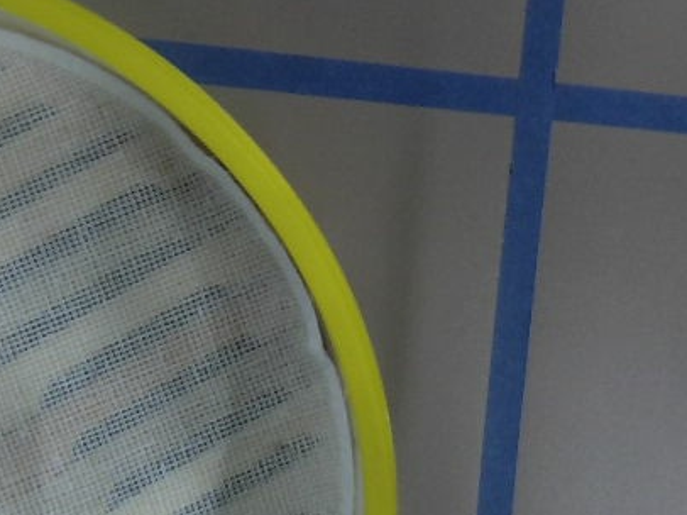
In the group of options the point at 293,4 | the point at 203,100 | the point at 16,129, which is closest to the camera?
the point at 203,100

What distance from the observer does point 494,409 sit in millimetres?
212

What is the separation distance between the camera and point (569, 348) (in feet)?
0.70

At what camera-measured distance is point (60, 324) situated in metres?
0.18

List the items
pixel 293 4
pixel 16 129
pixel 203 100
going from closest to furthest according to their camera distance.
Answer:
pixel 203 100 < pixel 16 129 < pixel 293 4

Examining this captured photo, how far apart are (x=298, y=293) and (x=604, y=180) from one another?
0.300 ft

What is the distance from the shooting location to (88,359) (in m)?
0.18

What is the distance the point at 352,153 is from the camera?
20.7 cm

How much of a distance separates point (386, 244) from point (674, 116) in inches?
3.33

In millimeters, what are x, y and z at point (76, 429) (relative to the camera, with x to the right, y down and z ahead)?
(-63, 41, 180)

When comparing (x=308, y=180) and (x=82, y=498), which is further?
(x=308, y=180)

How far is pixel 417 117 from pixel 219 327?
2.99 inches

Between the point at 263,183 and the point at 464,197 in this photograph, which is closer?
the point at 263,183

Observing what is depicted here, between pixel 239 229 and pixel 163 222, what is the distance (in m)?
0.02

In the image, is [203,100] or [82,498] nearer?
[203,100]

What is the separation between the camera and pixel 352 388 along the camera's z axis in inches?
5.99

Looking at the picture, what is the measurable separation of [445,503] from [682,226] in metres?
0.10

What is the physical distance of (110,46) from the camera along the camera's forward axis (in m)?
0.15

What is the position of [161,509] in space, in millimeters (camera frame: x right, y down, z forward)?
(-44, 60, 183)

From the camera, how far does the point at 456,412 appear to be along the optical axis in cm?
21.1

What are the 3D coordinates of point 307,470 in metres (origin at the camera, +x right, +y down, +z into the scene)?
(-0.009, 0.050, 0.183)

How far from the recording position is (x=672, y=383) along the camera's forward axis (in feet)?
0.71

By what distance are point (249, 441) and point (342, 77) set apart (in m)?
0.10
